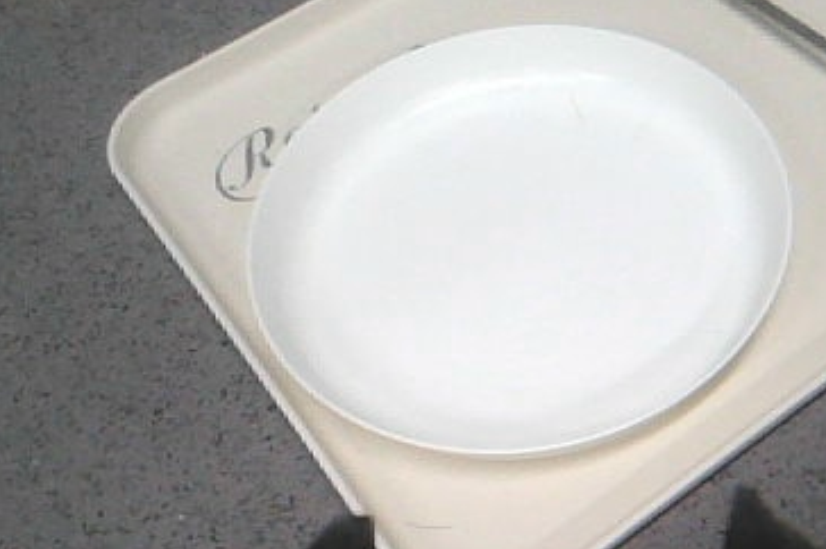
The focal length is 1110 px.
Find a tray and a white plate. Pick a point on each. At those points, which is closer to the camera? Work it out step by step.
Tray: at (486, 536), depth ≈ 33.1 cm
White plate: at (523, 237), depth ≈ 38.9 cm
Comparison: 33.1 < 38.9
Answer: tray
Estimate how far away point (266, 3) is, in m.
0.482
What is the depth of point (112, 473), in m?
0.358
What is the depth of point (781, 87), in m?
0.420
